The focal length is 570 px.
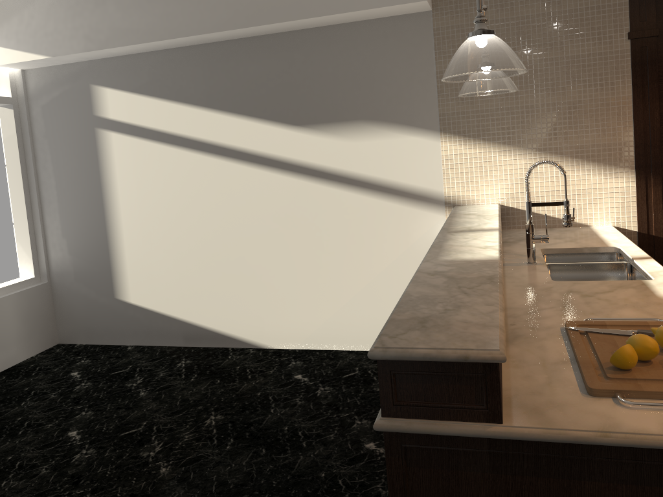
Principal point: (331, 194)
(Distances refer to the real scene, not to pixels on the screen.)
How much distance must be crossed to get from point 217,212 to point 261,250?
0.48 m

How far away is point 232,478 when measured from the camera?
9.29 ft

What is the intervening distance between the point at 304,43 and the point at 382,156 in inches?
40.9

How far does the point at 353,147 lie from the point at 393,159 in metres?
0.32

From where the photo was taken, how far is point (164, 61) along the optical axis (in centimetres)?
465

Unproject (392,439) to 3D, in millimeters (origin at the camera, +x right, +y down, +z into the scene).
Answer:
(153, 616, 1440)

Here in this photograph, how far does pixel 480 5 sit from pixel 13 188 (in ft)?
14.9

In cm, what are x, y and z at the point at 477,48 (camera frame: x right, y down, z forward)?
(53, -53, 207)

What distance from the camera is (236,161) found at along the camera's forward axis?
457 centimetres

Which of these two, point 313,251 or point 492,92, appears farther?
point 313,251

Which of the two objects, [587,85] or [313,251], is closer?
[587,85]

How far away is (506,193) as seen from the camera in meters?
4.01

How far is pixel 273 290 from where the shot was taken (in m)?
4.59

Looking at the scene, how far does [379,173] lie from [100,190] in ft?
8.07

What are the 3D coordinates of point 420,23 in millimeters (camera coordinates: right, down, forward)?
(632, -1214, 4060)

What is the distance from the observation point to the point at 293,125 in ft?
14.4

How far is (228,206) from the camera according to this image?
463cm

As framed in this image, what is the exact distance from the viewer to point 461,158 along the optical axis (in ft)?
13.4

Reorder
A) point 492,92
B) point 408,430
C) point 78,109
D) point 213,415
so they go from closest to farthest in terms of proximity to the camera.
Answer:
point 408,430 < point 492,92 < point 213,415 < point 78,109

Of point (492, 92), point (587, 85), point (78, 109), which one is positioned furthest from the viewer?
point (78, 109)

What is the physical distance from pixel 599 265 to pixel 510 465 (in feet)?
6.20

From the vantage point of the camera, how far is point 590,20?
375cm

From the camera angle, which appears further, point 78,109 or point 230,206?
point 78,109
